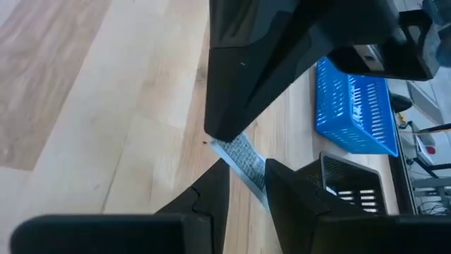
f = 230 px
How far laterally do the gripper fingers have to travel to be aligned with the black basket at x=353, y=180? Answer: right 5.5 inches
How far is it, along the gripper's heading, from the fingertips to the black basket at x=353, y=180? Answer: approx. 5.2 inches
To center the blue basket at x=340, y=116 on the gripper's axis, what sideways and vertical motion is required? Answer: right 5.0 inches, down 1.1 inches
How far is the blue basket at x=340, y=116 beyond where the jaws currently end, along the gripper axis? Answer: approx. 6.4 inches
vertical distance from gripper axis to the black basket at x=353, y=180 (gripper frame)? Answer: down 3.7 inches
